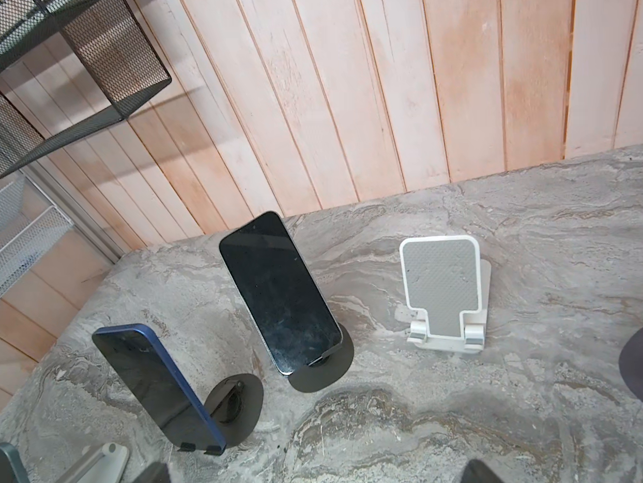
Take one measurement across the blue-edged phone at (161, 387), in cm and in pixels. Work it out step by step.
Real size ≈ 15.1 cm
Endpoints: (115, 326), (211, 453)
Apparent size = √((211 − 115)² + (453 − 326)²) = 159 px
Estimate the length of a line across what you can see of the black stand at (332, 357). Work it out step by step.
Real size ≈ 7.8 cm
Endpoints: (300, 391), (351, 338)
Apparent size = √((351 − 300)² + (391 − 338)²) = 74 px
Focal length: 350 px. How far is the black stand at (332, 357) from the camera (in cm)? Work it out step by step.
Distance from the camera = focal length × real size ÷ apparent size = 350 × 7.8 ÷ 74 = 36.9 cm
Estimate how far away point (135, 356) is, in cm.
29.2
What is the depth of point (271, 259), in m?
0.346
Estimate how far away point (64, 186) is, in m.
0.744
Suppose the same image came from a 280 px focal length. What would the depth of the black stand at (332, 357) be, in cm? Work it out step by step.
Distance from the camera = focal length × real size ÷ apparent size = 280 × 7.8 ÷ 74 = 29.5 cm
